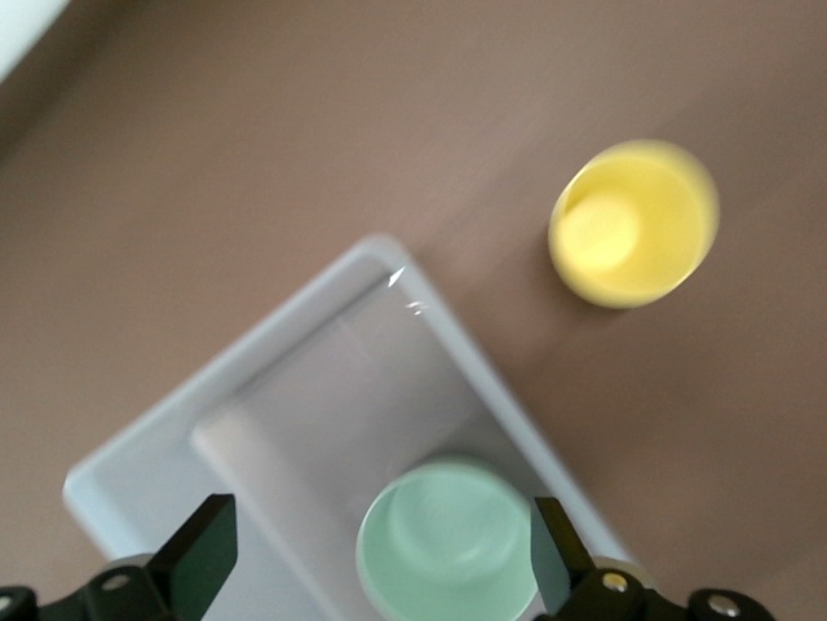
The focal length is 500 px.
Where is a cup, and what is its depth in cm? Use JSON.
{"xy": [633, 227], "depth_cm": 32.5}
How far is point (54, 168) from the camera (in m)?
0.38
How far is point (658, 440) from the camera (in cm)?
34.5
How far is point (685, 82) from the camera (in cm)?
30.9
